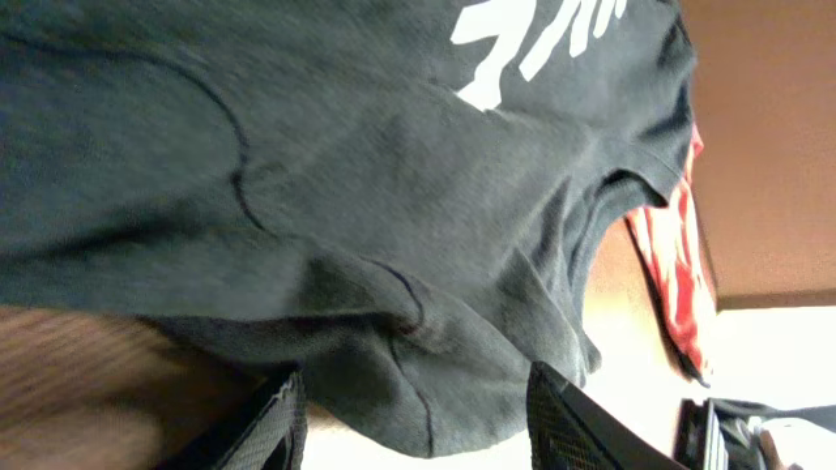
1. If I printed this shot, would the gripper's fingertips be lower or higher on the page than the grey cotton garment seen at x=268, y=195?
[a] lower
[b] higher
[a] lower
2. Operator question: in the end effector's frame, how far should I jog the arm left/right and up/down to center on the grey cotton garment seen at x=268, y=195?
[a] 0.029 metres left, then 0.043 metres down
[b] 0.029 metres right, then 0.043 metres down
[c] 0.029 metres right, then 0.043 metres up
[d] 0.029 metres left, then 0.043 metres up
[d] 0.029 metres left, then 0.043 metres up
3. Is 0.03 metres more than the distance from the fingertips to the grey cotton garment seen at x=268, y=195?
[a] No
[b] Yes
[a] No
